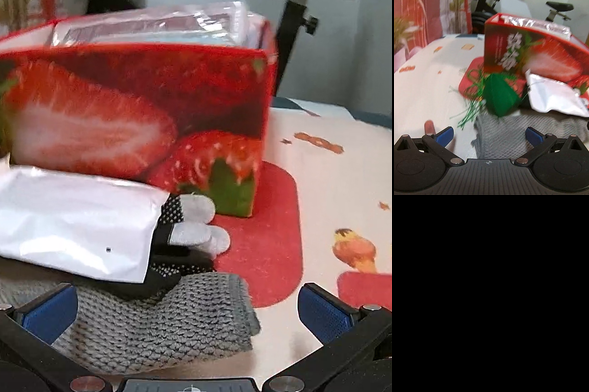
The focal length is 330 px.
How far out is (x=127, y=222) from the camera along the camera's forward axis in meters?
0.202

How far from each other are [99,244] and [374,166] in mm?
302

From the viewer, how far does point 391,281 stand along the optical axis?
0.673ft

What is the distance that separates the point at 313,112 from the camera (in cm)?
46.4

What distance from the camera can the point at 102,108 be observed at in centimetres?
23.0

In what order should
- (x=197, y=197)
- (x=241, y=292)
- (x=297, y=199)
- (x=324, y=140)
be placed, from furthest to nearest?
(x=324, y=140)
(x=297, y=199)
(x=197, y=197)
(x=241, y=292)

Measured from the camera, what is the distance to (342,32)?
1.038 m

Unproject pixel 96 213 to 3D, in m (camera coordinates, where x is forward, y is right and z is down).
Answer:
(0.201, -0.061, 0.011)

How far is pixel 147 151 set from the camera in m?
0.244

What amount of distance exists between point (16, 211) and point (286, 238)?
0.619 ft

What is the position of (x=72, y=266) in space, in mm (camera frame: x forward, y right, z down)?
(171, -66, 38)

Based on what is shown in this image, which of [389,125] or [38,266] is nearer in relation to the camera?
[38,266]

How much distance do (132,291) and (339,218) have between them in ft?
0.594

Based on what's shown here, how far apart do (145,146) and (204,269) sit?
10.1 cm

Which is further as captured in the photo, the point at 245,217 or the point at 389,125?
the point at 389,125

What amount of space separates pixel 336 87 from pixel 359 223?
107.7cm

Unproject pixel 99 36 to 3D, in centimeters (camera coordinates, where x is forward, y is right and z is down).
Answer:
(38.2, -12.0, -20.3)

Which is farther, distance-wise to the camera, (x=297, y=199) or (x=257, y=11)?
(x=257, y=11)

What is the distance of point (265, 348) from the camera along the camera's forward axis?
6.67 inches

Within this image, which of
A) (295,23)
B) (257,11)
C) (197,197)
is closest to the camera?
(197,197)

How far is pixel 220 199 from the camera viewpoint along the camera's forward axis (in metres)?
0.255

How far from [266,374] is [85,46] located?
0.228m

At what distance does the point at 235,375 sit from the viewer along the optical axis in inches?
6.17
